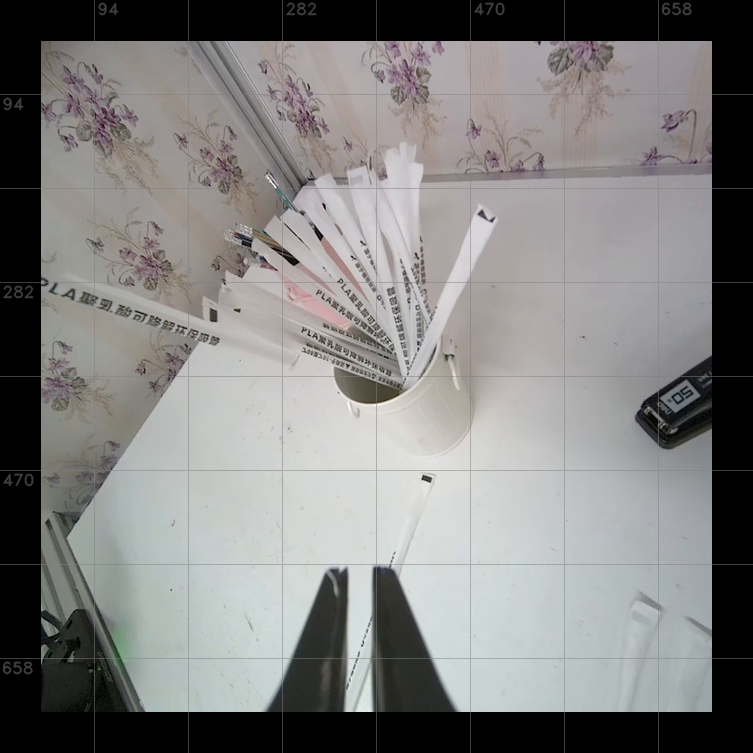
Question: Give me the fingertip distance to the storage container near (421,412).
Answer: 8.3 inches.

